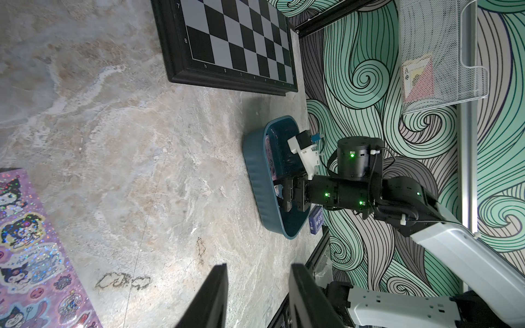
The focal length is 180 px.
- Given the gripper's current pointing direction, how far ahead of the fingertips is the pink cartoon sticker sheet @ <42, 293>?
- 0.037 metres
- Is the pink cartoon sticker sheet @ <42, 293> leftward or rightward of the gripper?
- Left
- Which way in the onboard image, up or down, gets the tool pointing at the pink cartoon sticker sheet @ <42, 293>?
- Down
